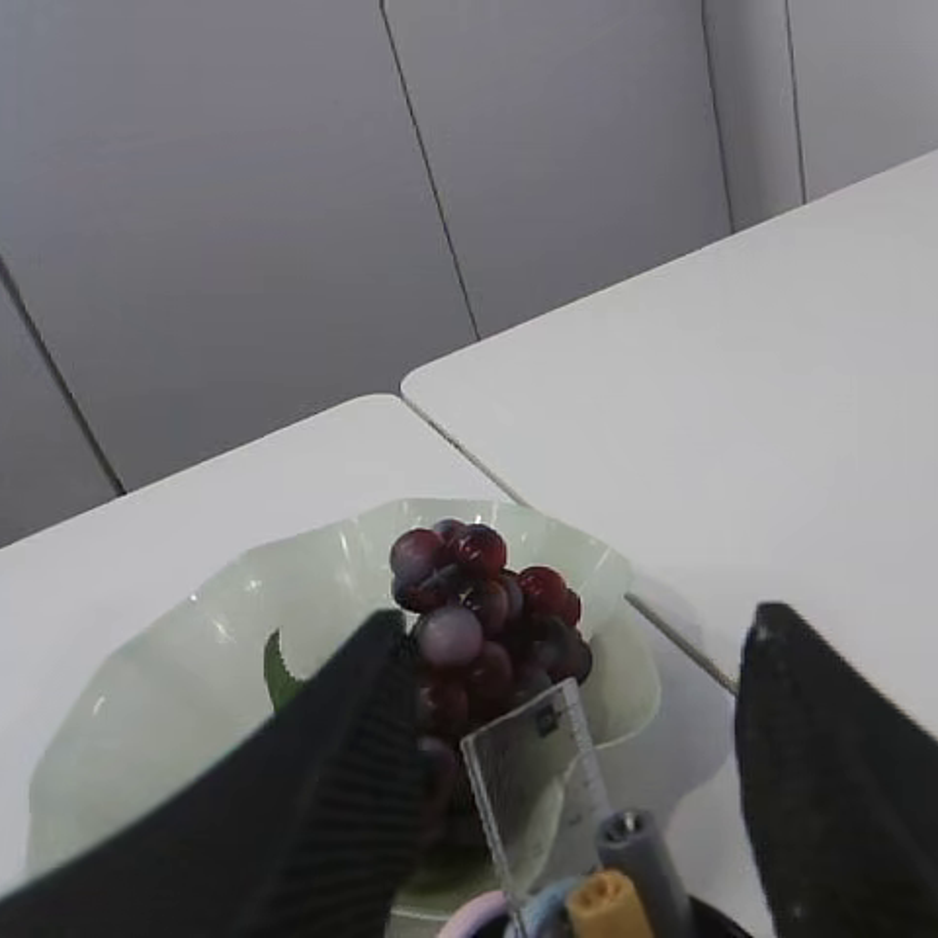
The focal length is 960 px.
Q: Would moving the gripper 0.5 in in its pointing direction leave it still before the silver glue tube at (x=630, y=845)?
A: Yes
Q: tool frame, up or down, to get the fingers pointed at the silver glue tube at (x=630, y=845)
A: Down
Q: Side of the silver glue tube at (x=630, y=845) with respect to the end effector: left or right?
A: right
